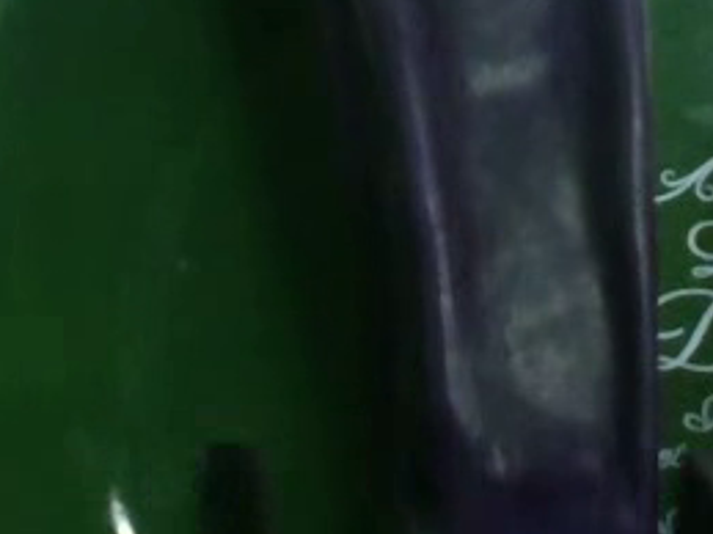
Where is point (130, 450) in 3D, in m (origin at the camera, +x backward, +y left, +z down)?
(-0.219, 0.030, 0.024)

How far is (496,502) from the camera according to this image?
0.19 metres

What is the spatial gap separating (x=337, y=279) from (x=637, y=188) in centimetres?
5.1

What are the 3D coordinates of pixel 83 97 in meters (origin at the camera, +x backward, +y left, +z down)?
(-0.213, 0.035, -0.022)

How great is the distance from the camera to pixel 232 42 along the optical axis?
0.22 metres

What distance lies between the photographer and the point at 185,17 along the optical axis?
0.22m

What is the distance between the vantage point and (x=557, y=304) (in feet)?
0.63

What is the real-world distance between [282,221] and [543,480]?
0.06m

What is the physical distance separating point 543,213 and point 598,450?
0.03 m

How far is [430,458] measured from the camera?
194mm

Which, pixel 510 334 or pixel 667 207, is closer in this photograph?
pixel 510 334

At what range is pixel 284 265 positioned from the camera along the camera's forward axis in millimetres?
227

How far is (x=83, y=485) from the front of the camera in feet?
0.70

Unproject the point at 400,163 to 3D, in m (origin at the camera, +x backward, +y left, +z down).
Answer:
(-0.189, -0.005, -0.012)

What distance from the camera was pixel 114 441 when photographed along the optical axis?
0.22m

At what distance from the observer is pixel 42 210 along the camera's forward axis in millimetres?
212

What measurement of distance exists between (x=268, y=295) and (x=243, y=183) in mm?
16

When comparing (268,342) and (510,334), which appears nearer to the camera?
(510,334)

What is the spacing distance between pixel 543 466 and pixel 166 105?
0.07 meters
